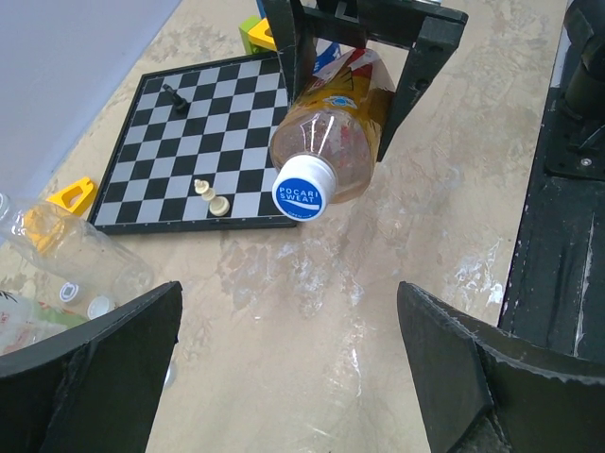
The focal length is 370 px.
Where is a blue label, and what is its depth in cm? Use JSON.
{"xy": [299, 198], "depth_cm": 18.7}
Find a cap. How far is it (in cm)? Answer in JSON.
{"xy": [101, 304], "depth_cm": 46.0}
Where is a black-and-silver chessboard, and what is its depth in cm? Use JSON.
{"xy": [215, 143], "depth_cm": 52.5}
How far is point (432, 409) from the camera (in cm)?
10.8
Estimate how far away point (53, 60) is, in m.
0.607
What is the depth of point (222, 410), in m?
0.382
